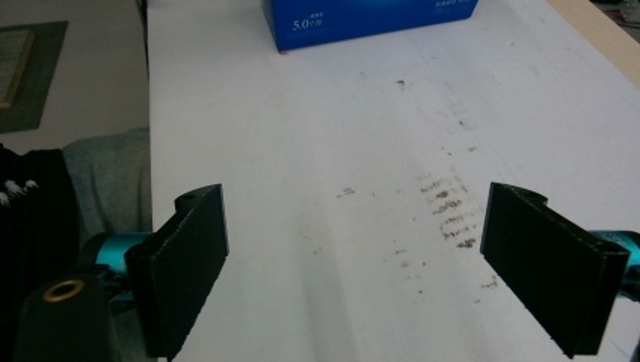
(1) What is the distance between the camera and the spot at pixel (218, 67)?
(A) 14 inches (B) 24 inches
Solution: (A)
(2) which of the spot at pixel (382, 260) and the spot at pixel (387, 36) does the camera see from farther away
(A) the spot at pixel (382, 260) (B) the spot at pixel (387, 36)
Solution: (B)
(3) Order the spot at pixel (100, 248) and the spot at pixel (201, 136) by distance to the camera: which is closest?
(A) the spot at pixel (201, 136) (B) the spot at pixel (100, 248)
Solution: (B)
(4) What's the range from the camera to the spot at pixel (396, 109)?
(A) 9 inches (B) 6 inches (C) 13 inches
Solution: (C)
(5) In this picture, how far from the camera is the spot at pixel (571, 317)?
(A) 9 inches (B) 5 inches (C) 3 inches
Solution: (C)
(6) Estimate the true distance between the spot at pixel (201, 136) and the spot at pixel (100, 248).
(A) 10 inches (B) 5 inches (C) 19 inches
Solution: (A)
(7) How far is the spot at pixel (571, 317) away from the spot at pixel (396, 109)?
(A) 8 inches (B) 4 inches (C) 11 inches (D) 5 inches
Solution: (C)
